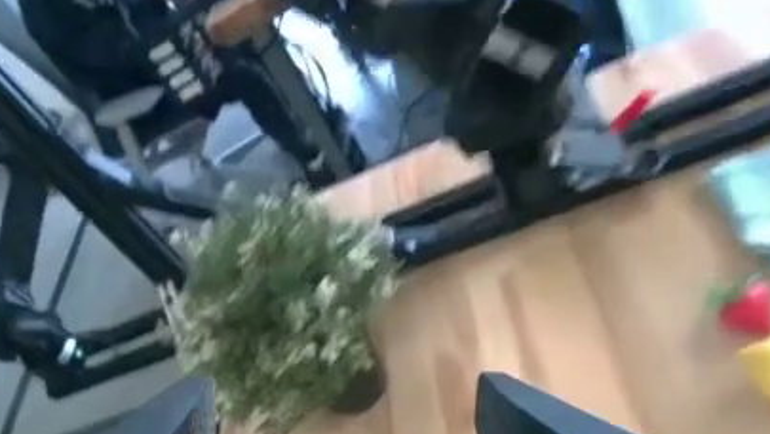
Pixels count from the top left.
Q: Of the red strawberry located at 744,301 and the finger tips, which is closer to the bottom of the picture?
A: The finger tips are nearer the bottom of the picture than the red strawberry located at 744,301.
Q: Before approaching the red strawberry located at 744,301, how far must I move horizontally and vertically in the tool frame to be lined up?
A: It's 11.3 inches to the right and 3.8 inches down.
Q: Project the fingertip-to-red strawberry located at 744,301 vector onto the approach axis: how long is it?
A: Close to 11.5 inches.
